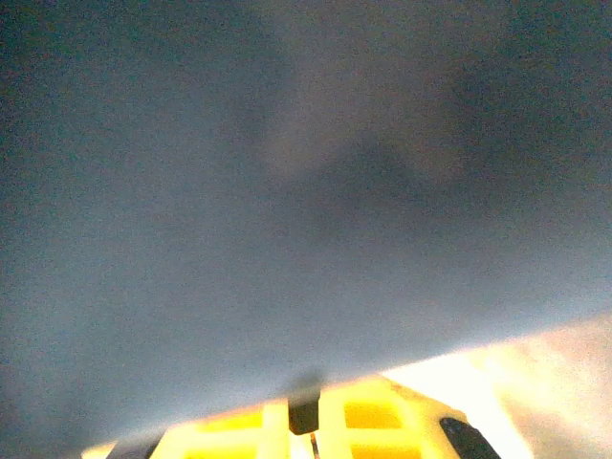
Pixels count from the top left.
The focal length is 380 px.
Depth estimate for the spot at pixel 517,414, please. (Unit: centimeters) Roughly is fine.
~8 centimeters

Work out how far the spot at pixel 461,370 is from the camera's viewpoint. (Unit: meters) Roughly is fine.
~0.09 meters

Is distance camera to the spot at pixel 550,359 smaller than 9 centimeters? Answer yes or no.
Yes

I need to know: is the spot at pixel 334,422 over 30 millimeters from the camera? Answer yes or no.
Yes

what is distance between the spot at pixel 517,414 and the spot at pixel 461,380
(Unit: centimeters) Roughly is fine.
~2 centimeters

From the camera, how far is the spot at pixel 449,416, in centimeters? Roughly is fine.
~6 centimeters

